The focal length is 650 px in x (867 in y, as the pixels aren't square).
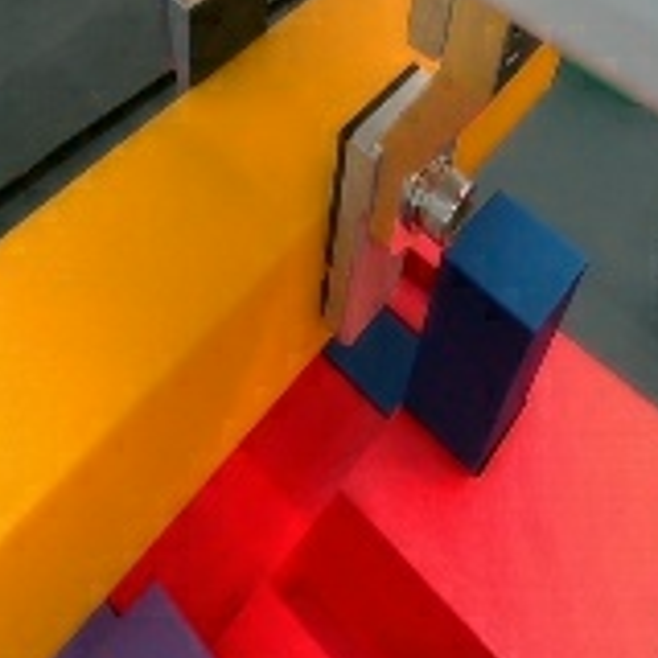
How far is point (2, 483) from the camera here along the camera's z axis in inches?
3.30

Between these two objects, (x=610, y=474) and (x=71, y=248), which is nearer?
(x=71, y=248)

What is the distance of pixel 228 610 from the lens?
0.634 ft

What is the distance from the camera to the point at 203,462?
0.120 metres

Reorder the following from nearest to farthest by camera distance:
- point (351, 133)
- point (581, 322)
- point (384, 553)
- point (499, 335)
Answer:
point (351, 133) < point (499, 335) < point (384, 553) < point (581, 322)

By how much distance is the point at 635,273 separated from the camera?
1.168ft

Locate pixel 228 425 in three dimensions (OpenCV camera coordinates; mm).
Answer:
(-20, 14, 123)

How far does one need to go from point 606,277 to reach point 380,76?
24.9cm

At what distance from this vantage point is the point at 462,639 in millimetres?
196

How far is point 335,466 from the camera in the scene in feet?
0.736

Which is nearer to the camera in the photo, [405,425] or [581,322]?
[405,425]

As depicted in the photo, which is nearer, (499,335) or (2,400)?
(2,400)

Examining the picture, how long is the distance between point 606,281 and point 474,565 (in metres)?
0.191

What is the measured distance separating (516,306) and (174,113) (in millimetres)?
100

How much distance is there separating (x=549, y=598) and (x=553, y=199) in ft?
0.720

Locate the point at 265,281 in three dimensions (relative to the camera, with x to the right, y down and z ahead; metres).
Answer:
(-0.011, -0.006, 0.110)

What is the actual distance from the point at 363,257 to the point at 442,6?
3.4 cm

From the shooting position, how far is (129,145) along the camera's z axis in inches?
4.74

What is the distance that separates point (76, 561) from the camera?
0.097 meters

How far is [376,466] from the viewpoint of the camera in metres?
0.214

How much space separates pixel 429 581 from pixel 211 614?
66 millimetres

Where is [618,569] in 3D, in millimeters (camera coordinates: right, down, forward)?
(88, 56, 208)

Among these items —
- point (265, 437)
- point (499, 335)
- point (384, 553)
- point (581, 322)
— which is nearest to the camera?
point (499, 335)
